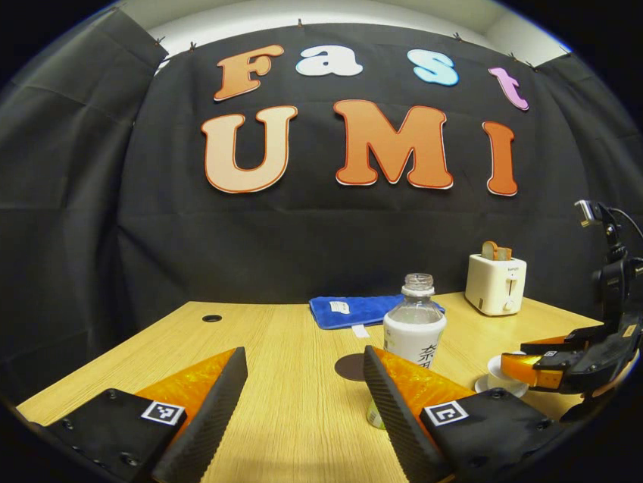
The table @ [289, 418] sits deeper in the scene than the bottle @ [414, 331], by 4.0cm.
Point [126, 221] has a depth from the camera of 62.0cm.
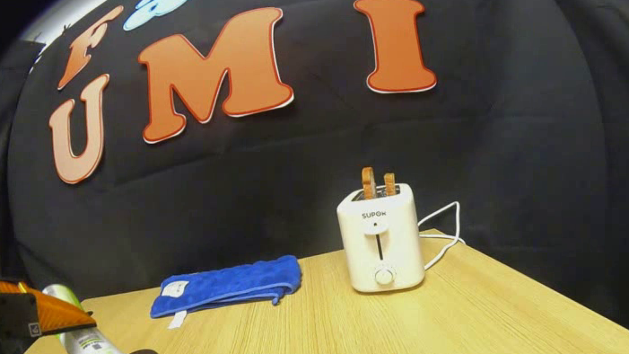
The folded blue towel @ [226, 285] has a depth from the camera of 53.1cm.
